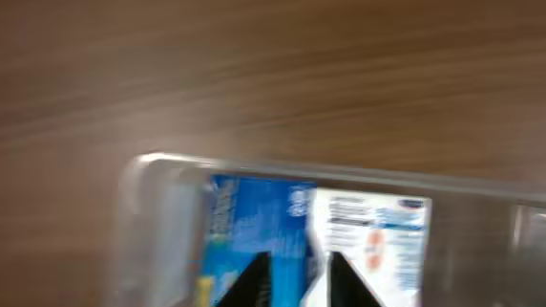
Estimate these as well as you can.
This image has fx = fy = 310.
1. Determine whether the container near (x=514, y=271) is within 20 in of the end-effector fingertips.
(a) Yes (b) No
(a)
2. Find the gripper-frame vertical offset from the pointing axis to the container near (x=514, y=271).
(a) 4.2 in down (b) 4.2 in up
(a)
